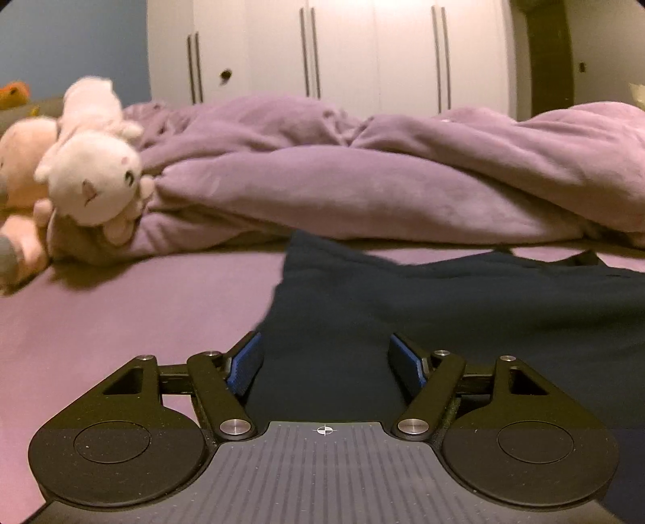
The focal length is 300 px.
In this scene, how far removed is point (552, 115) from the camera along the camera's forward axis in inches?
14.34

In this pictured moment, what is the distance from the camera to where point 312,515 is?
38 millimetres

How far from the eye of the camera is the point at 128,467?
4.1 cm

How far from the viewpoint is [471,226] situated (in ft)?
1.167

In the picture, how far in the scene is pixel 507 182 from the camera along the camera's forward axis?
1.141 feet

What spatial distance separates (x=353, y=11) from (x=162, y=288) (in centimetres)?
185.0

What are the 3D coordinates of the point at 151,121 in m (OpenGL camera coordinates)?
(-0.498, 0.420, -0.701)

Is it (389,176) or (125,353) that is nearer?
(125,353)

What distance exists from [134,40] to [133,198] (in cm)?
207.2

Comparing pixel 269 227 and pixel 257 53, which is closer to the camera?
pixel 269 227

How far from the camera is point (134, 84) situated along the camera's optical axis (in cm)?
153.2

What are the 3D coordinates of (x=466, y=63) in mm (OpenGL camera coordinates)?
(870, 1225, -1364)

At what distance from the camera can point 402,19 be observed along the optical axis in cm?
128.9

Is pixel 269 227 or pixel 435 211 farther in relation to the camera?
pixel 269 227

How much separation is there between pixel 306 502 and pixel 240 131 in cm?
50.5

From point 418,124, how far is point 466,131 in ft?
0.238

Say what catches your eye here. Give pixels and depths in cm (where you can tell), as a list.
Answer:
- pink bed sheet [121,314]: 31.1 cm
- dark navy garment [444,306]
- heaped lilac duvet [363,181]: 37.0 cm

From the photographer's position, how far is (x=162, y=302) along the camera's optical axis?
1.078 ft
